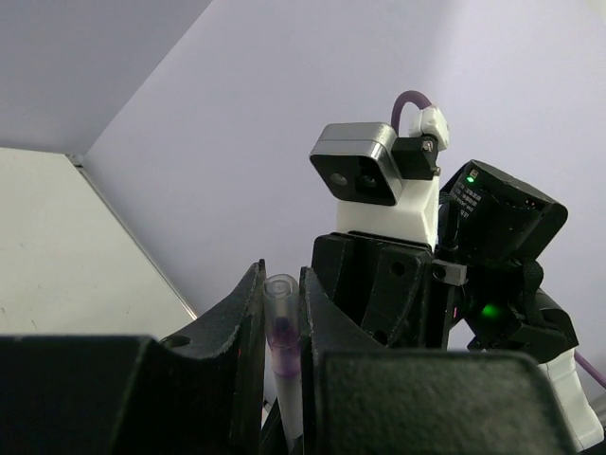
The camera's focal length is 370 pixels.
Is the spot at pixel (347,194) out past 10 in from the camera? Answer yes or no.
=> No
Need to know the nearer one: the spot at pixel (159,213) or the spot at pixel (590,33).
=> It looks like the spot at pixel (590,33) is nearer.
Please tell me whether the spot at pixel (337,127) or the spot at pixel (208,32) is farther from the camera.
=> The spot at pixel (208,32) lies farther out.
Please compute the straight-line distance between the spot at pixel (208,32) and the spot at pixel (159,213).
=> Around 14.9 in.
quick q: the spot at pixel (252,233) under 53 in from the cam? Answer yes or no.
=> Yes
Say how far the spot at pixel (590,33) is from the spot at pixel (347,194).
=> Around 25.0 in.
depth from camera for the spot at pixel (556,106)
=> 23.5 in.
